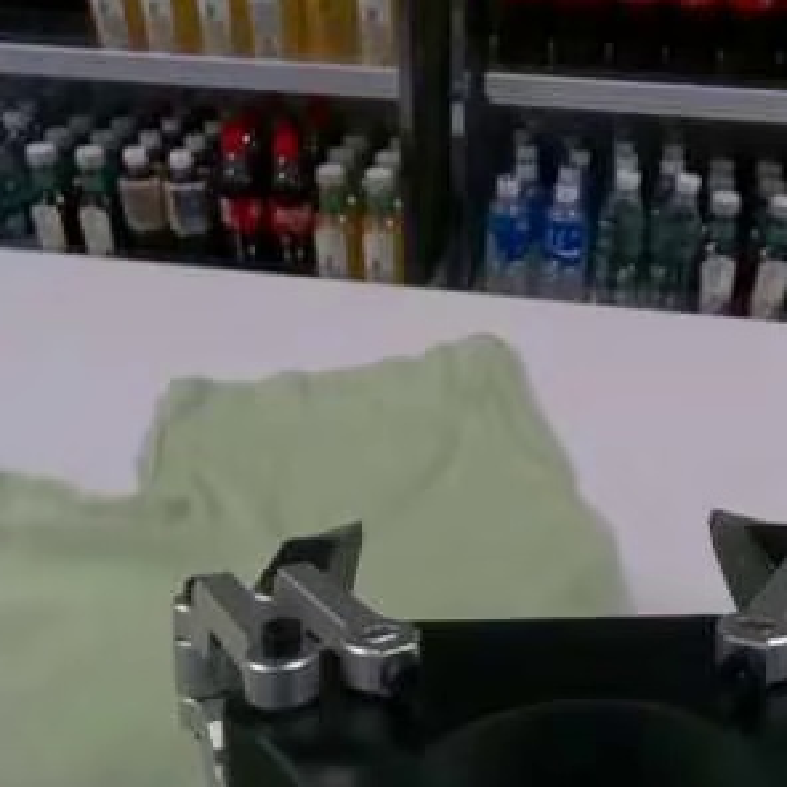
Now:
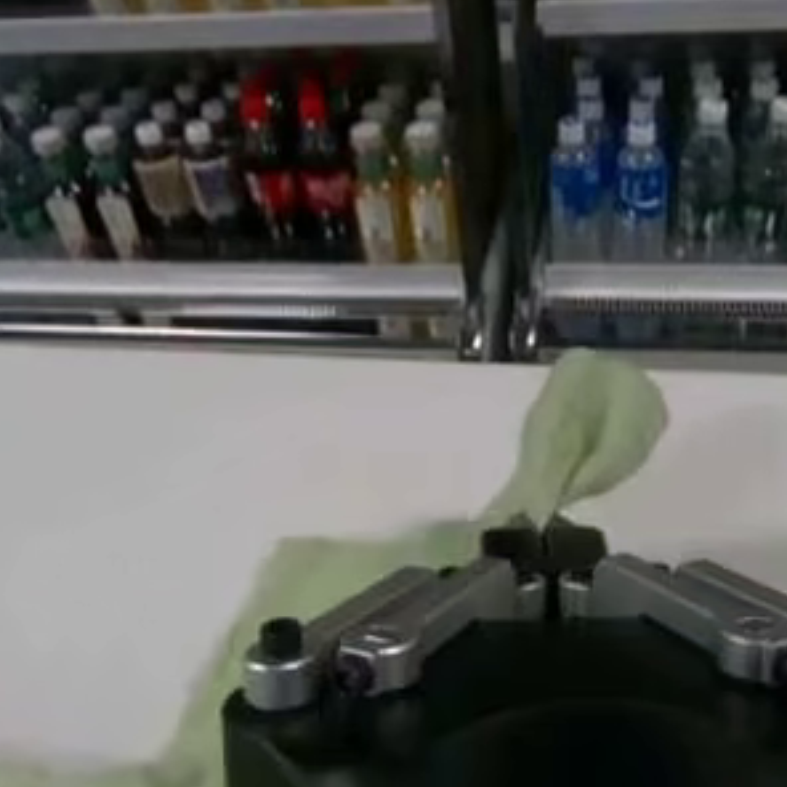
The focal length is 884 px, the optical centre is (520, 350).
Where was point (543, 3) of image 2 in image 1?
[491, 76]
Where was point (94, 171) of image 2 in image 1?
[80, 184]
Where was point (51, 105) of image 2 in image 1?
[45, 124]
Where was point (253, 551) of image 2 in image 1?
[252, 369]
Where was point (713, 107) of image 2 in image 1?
[629, 176]
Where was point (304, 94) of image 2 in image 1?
[279, 133]
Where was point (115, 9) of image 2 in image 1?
[121, 45]
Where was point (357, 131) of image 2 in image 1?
[322, 170]
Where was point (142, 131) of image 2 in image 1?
[129, 153]
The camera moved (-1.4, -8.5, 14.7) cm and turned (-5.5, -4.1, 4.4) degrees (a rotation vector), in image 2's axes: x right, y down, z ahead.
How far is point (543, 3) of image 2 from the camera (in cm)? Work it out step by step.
Match in image 1: (491, 76)
Lens distortion: small
With the camera's turn undone = (491, 76) rotated by (5.5, 4.1, -4.4) degrees = (529, -19)
Parallax in y = -19 − 3 = -22 px
Pixels from centre = -19 − 350 = -369 px
Depth = (focal length × move down − pixels from centre × move ahead) / parallax = (884 × (-8.5) − (-369) × 14.7) / (-22) = (-7514 − (-5424.3)) / (-22) = -2089.7 / (-22) = 95.0 cm
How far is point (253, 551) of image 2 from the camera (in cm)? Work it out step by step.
Match in image 1: (252, 369)
Lens distortion: small
With the camera's turn undone = (252, 369) rotated by (5.5, 4.1, -4.4) degrees = (318, 302)
Parallax in y = 302 − 551 = -249 px
Pixels from centre = 302 − 350 = -48 px
Depth = (focal length × move down − pixels from centre × move ahead) / parallax = (884 × (-8.5) − (-48) × 14.7) / (-249) = (-7514 − (-705.6)) / (-249) = -6808.4 / (-249) = 27.3 cm
